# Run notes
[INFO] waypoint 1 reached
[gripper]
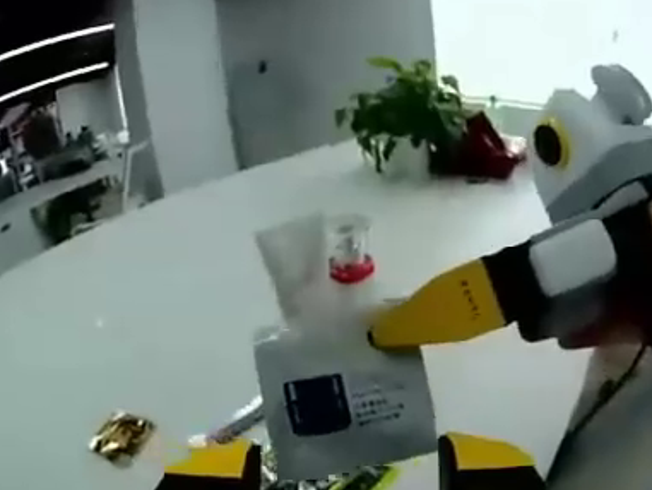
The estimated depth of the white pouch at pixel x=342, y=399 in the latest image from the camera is 125 millimetres.
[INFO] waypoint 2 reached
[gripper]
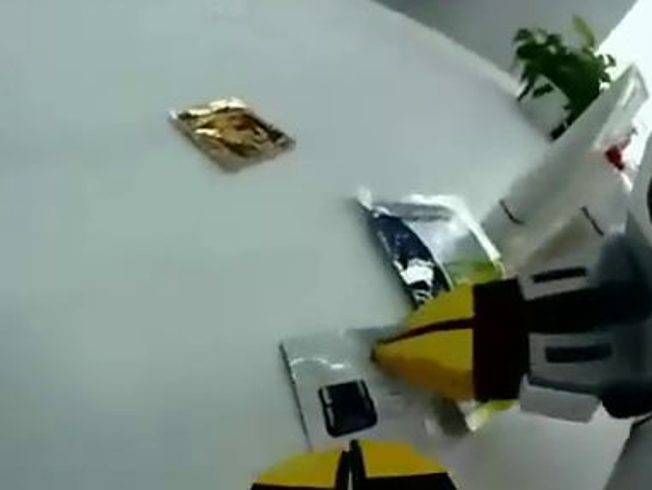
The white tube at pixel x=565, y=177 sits 218 millimetres from the camera.
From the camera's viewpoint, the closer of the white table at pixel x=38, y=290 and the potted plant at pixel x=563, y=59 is the white table.
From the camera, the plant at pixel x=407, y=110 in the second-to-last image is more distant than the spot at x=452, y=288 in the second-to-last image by 777 millimetres.
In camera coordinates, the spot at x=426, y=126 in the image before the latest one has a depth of 899 millimetres.
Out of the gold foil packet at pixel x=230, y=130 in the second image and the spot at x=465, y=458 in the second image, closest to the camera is the spot at x=465, y=458 in the second image.
